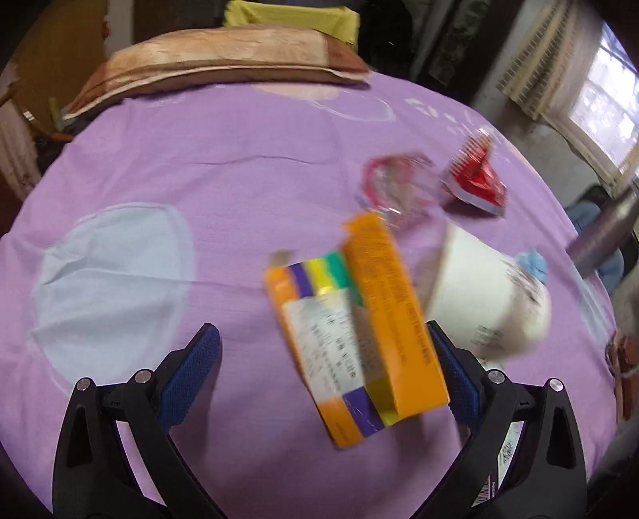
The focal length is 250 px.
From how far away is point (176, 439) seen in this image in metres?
0.081

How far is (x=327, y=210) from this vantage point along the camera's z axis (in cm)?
18.6

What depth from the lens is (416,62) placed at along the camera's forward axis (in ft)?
5.103

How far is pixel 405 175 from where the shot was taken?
0.177 m

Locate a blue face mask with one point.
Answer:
(533,266)

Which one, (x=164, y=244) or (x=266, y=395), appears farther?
(x=164, y=244)

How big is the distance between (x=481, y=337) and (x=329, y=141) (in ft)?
0.766

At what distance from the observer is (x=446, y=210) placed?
0.722 ft

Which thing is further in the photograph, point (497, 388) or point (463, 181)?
point (463, 181)

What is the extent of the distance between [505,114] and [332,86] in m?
1.451

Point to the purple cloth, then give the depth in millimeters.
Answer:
[240, 168], 197 millimeters

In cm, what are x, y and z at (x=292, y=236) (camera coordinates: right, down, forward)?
(-1.8, -1.3, 16.5)

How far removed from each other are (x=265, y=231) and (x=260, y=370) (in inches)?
3.56

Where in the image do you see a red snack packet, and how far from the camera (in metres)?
[475,180], 0.195 metres

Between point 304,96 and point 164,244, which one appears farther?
point 304,96

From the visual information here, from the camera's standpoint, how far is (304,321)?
0.115 metres

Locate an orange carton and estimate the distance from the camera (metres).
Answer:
(360,319), 0.106 metres

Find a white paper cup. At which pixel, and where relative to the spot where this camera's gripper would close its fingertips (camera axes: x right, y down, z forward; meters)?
[479,296], offset (0.082, -0.014, -0.024)

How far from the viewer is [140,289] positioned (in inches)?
4.73

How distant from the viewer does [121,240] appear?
0.134m

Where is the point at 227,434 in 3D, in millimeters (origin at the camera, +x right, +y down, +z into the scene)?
(-45, 87, 90)

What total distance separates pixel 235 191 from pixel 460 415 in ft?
0.646
